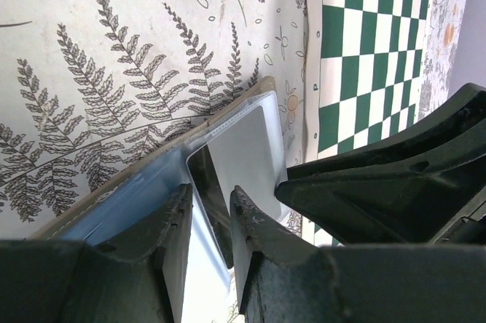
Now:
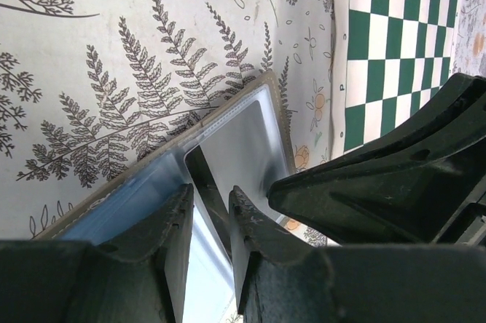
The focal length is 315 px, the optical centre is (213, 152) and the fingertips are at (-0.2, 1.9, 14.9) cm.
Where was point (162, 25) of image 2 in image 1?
[112, 31]
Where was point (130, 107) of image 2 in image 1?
[77, 127]
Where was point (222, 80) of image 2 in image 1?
[185, 88]
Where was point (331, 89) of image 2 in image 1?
[305, 89]
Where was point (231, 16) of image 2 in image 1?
[193, 17]
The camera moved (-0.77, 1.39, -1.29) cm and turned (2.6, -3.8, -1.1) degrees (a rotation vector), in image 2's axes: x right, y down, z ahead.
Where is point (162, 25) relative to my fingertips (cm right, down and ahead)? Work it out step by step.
Same point in image 1: (112, 31)
Lens distortion: small
Corrected for the turn = (112, 31) rotated by (-2.6, 3.8, 1.1) degrees = (138, 48)
Disparity in x = 138 − 162 = -24 px
Pixels from centre = 138 − 213 = -75 px
Depth = (focal length × move right − pixels from centre × move ahead) / disparity = (315 × (-0.77) − (-75) × (-1.29)) / (-24) = (-242.55 − 96.75) / (-24) = -339.3 / (-24) = 14.1 cm
Right of the camera = (x − centre x) × depth / focal length = (162 − 213) × 14.1 / 315 = -2.3 cm
Down from the camera = (y − centre y) × depth / focal length = (25 − 152) × 14.1 / 315 = -5.7 cm
From the fingertips = (right, down, depth) − fingertips = (-2.3, -5.7, 14.1) − (-0.2, 1.9, 14.9) = (-2.1, -7.6, -0.8) cm
Between the fingers? no
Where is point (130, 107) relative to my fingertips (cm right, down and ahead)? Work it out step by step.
Same point in image 1: (77, 127)
Lens distortion: small
Corrected for the turn = (77, 127) rotated by (-2.6, 3.8, 1.1) degrees = (102, 139)
Disparity in y = 139 − 107 = 32 px
Pixels from centre = 139 − 152 = -13 px
Depth = (focal length × move down − pixels from centre × move ahead) / disparity = (315 × 1.39 − (-13) × (-1.29)) / 32 = (437.85 − 16.77) / 32 = 421.08 / 32 = 13.2 cm
Right of the camera = (x − centre x) × depth / focal length = (130 − 213) × 13.2 / 315 = -3.5 cm
Down from the camera = (y − centre y) × depth / focal length = (107 − 152) × 13.2 / 315 = -1.9 cm
From the fingertips = (right, down, depth) − fingertips = (-3.5, -1.9, 13.2) − (-0.2, 1.9, 14.9) = (-3.3, -3.8, -1.7) cm
Between the fingers? no
